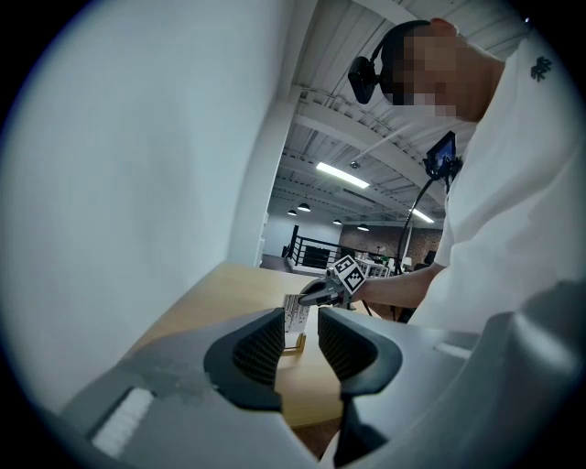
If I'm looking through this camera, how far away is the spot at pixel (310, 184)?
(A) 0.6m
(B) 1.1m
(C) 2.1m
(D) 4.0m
(D) 4.0m
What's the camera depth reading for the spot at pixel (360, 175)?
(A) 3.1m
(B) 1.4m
(A) 3.1m
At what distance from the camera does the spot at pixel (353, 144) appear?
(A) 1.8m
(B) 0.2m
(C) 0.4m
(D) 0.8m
(A) 1.8m
